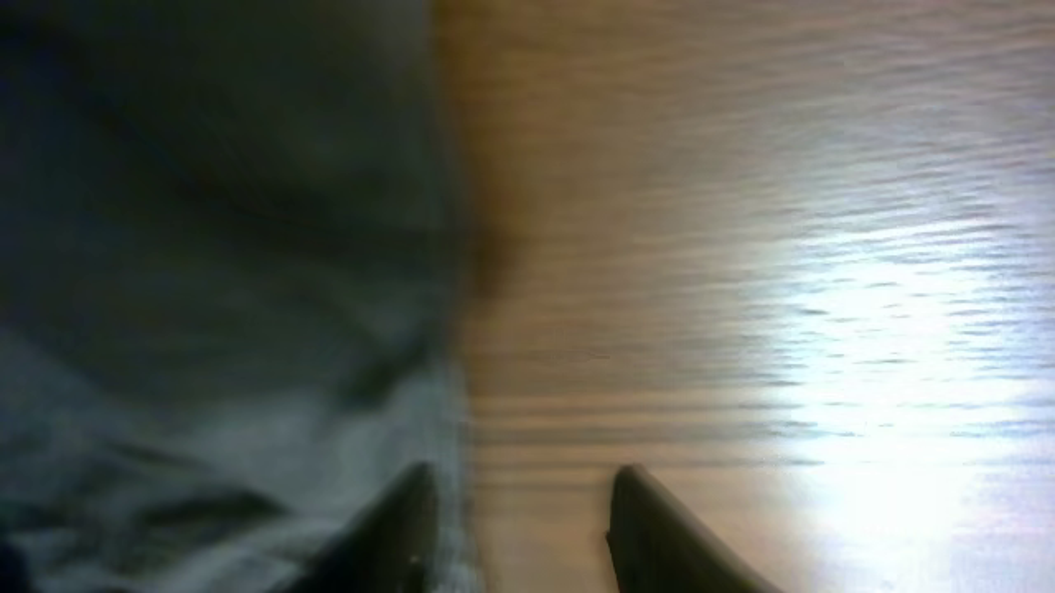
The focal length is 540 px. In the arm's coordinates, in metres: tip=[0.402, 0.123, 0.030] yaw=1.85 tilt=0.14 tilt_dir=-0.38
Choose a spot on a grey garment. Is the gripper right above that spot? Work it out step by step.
Grey garment: at (233, 221)
Going straight down, the gripper lands at: (537, 354)
Gap right in the image ≈ -0.066 m
Gap up in the image ≈ 0.034 m
Image right, in the arm's axes = (cos(yaw), sin(yaw)) = (cos(1.85), sin(1.85)) = (-0.276, 0.961)
Image up, in the arm's axes = (-sin(yaw), cos(yaw)) = (-0.961, -0.276)
Move = gap right × image right + gap up × image up = -0.066 × (-0.276, 0.961) + 0.034 × (-0.961, -0.276) = (-0.014, -0.073) m
New position = tip + move = (0.402, 0.123) + (-0.014, -0.073) = (0.388, 0.050) m
Distance to move = √((-0.014)² + (-0.073)²) = 0.074 m
Lined up (within 0.02 m)? 0.074 ≥ 0.02, so no
